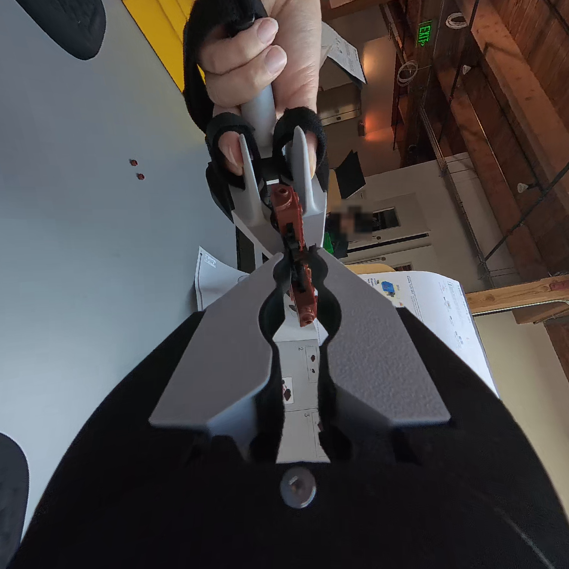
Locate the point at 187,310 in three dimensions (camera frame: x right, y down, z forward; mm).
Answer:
(-138, 36, 446)

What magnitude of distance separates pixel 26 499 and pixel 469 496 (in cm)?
26.6

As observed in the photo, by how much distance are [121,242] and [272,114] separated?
0.238 m

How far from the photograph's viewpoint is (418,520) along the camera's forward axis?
0.151 feet

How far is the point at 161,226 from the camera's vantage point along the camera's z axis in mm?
423

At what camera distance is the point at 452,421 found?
6.2 cm

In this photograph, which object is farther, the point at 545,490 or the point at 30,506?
the point at 30,506

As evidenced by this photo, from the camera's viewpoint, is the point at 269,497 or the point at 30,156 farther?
the point at 30,156

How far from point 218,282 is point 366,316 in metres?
0.445

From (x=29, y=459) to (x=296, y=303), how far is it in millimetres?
224

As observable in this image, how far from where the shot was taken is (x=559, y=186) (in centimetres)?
284.1

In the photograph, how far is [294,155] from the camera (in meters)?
0.178

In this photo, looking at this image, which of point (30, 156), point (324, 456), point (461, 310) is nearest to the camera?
point (30, 156)

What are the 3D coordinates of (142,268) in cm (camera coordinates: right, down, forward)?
(-16.7, -2.0, 37.1)

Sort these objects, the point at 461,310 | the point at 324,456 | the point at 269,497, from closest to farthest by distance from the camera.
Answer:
the point at 269,497 → the point at 324,456 → the point at 461,310

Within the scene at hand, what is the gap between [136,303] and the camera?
350 mm

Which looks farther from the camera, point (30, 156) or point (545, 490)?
point (30, 156)

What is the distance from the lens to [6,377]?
21.8 centimetres

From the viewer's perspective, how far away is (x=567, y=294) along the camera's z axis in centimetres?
247.0

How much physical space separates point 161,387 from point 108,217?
0.319 meters

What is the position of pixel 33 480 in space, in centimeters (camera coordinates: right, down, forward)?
(-17.1, 13.4, 22.1)

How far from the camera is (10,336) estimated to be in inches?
8.89

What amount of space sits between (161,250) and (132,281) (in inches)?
3.05
